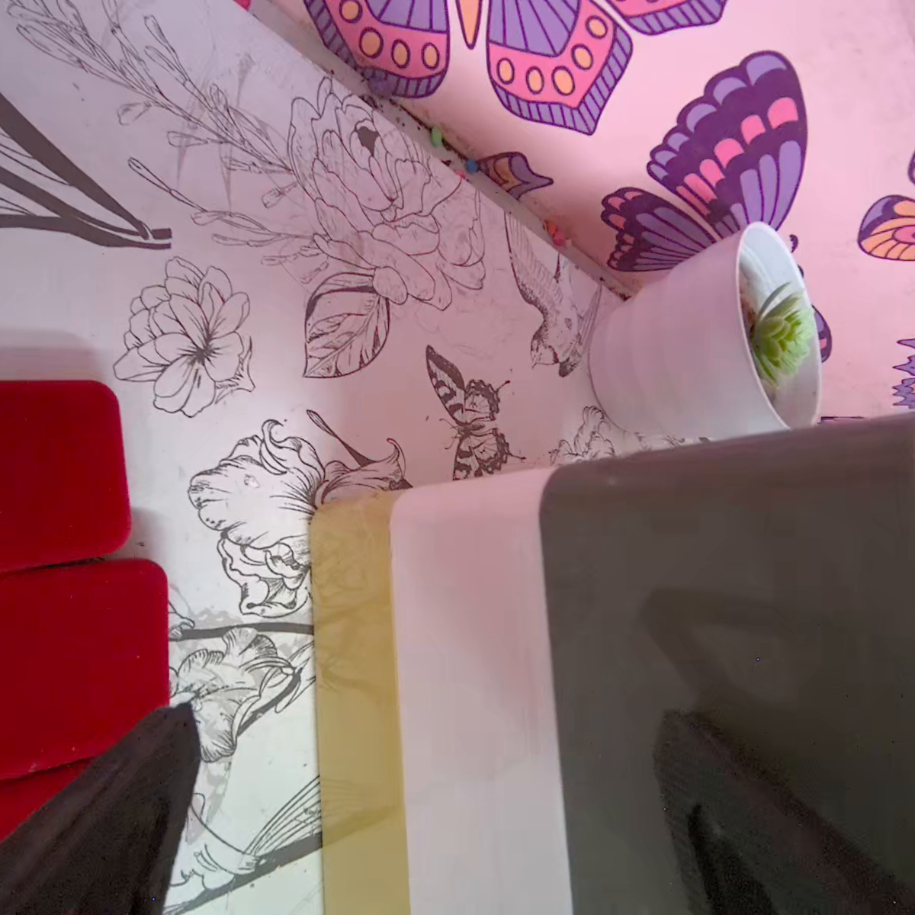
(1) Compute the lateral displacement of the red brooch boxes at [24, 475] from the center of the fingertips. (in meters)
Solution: left: 0.133 m
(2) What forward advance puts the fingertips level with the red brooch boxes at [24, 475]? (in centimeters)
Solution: 8.4 cm
